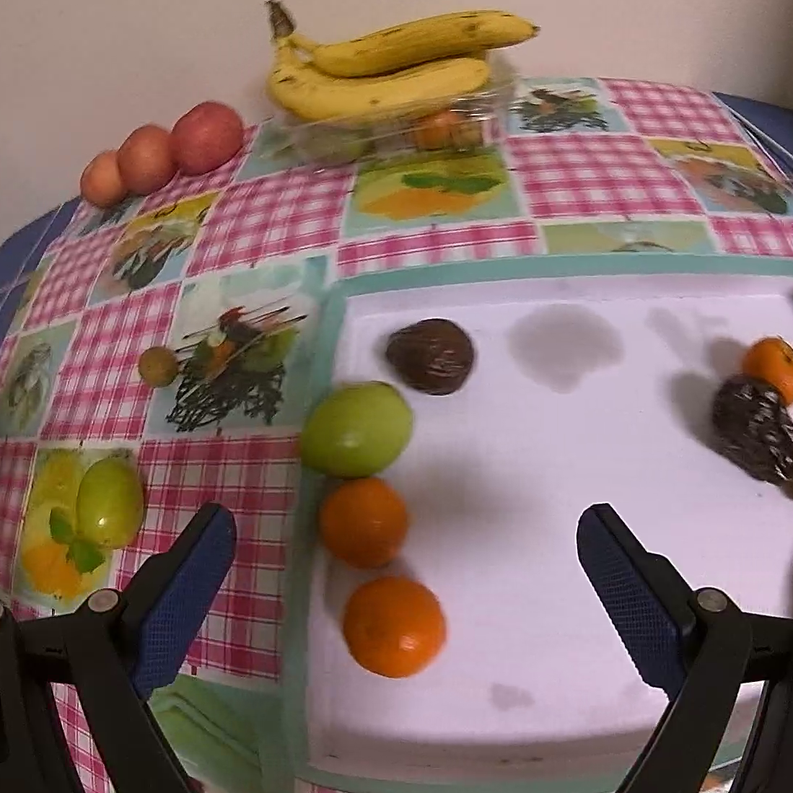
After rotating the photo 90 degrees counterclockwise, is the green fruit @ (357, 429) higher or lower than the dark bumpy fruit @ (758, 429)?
Lower
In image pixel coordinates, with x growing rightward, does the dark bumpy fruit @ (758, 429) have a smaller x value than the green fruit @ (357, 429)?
No
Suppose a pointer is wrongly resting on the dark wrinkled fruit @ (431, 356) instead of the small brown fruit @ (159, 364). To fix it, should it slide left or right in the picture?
Left
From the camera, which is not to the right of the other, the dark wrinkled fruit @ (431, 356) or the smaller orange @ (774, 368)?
The dark wrinkled fruit
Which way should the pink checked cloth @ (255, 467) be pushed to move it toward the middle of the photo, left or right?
Right
